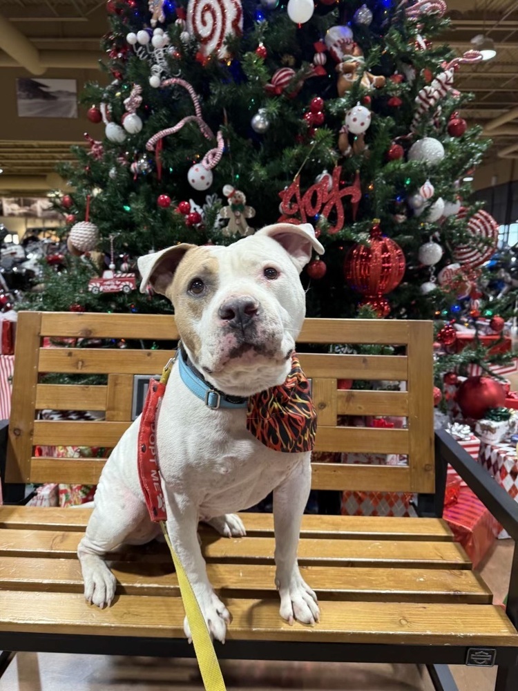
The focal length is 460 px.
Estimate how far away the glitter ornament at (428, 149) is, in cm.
201.0
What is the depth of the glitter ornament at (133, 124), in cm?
196.9
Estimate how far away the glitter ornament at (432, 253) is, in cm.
210.2
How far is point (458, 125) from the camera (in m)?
2.270
